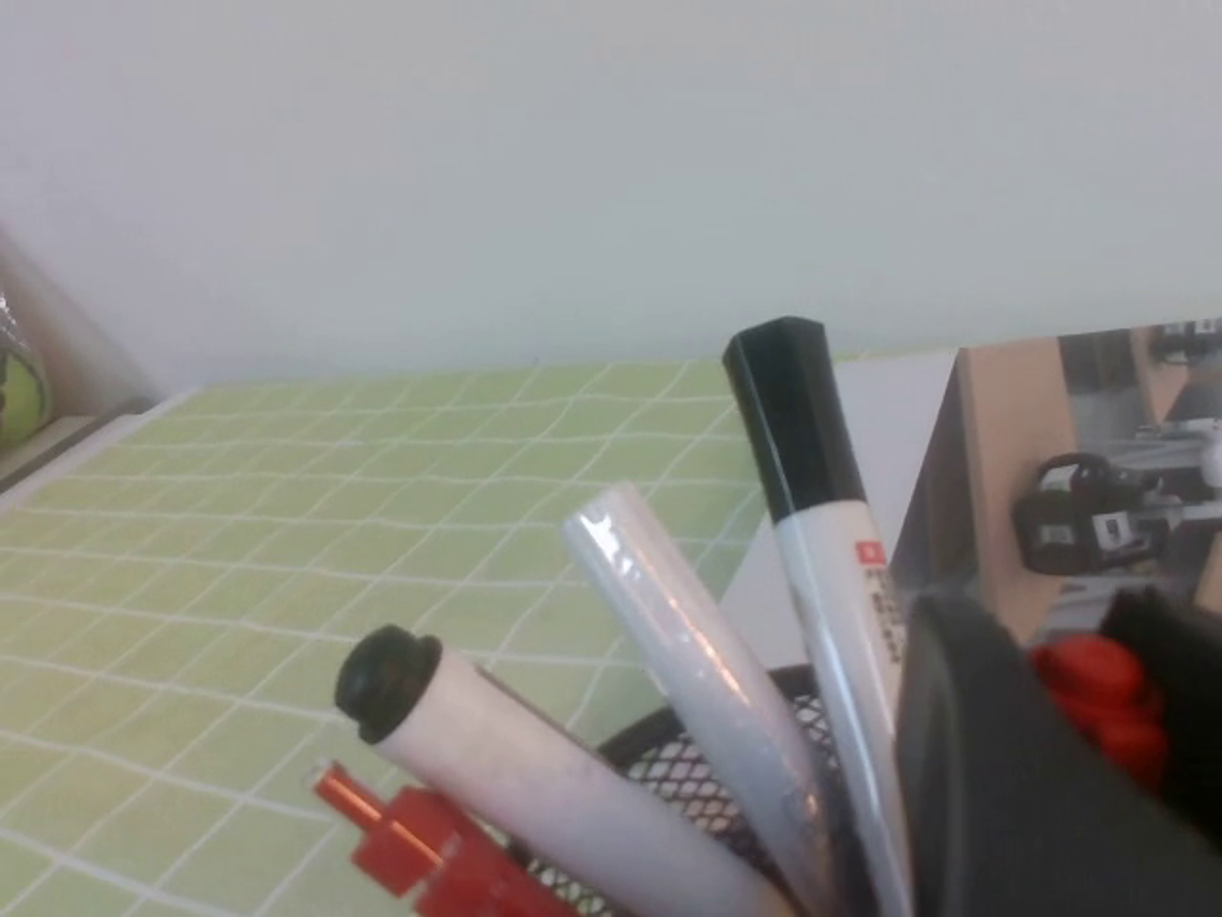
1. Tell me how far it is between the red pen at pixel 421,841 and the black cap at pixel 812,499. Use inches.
Approximately 3 inches.
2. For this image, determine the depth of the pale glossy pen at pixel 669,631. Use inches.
Approximately 6 inches.
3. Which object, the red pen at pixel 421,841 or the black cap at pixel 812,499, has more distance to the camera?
The black cap.
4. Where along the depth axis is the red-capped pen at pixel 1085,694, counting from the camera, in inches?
Approximately 4 inches.
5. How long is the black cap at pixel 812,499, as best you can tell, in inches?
Approximately 1 inch.
